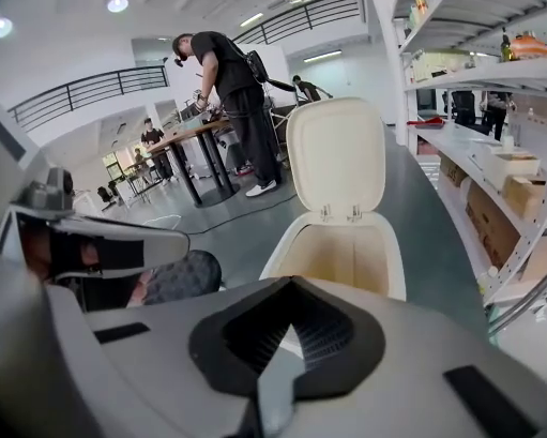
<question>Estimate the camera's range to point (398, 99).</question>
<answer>1.23m.</answer>
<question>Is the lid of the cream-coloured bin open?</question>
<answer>Yes, the lid of the bin is open.</answer>
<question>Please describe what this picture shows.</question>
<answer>A wide-angle view from a gripper shows an open cream-coloured bin on a grey-green floor, with white shelving to the right and people in dark clothing near tables in a large indoor space.</answer>
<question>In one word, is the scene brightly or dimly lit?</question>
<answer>Brightly</answer>
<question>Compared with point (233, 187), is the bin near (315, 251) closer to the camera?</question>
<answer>Yes.</answer>
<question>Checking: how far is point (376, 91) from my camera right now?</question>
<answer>3.10m.</answer>
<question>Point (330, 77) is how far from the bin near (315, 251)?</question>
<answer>5.36m.</answer>
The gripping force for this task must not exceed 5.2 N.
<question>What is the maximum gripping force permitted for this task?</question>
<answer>The maximum permitted gripping force is 5.2 N.</answer>
